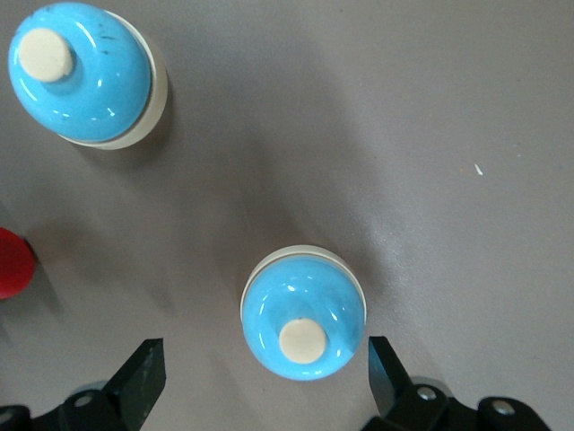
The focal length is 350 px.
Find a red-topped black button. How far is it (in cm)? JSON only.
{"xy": [11, 263], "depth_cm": 17.2}
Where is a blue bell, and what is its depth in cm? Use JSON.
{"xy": [302, 314], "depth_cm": 14.5}
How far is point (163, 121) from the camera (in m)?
0.177
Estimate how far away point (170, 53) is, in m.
0.172
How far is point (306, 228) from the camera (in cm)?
18.0
